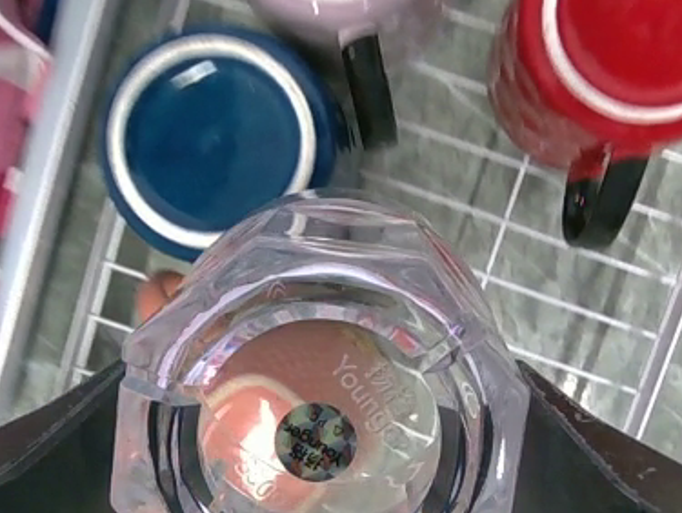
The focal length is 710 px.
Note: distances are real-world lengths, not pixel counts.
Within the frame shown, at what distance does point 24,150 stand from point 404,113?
0.586 feet

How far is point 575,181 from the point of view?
11.74 inches

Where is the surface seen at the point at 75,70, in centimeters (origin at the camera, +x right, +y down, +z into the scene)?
(-9.8, -6.9, 26.9)

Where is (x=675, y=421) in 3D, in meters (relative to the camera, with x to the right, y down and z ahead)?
(0.173, 0.085, 0.358)

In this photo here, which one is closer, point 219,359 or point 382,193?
point 219,359

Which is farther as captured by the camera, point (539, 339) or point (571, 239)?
point (539, 339)

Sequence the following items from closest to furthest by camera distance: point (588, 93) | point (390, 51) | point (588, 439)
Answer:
point (588, 439) < point (588, 93) < point (390, 51)

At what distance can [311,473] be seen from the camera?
11.2 cm

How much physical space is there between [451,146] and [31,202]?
0.198 m

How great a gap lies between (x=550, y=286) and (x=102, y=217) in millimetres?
236

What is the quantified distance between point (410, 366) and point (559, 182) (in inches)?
10.67

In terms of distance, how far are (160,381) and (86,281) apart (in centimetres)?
29.0

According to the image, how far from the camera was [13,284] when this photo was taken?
0.275 m

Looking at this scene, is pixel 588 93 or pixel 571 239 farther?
pixel 571 239

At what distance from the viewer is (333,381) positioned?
0.111m

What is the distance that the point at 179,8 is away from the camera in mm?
364

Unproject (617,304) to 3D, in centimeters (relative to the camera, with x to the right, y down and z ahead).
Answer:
(14.1, 2.5, 35.8)

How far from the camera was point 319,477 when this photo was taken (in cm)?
11.2

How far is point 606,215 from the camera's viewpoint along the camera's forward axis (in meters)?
0.258

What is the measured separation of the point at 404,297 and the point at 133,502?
5.3 centimetres

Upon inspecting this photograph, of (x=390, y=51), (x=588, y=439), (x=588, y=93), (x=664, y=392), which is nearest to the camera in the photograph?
(x=588, y=439)

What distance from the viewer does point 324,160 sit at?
24.4 centimetres

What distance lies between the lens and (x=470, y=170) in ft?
1.188
